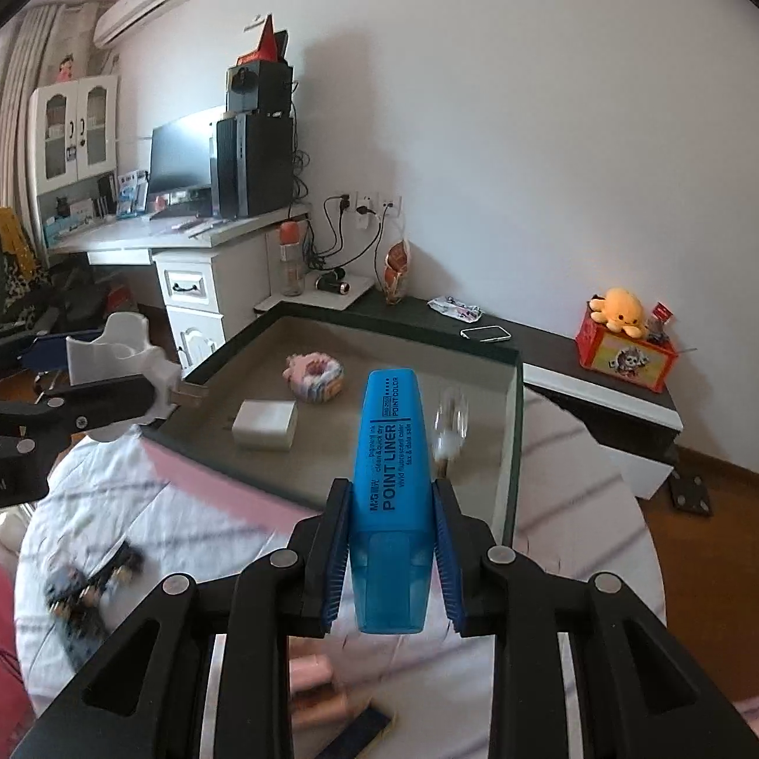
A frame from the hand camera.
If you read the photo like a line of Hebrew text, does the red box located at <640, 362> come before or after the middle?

before

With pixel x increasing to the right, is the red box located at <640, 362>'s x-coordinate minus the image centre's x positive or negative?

positive

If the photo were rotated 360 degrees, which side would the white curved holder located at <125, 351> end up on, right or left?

left

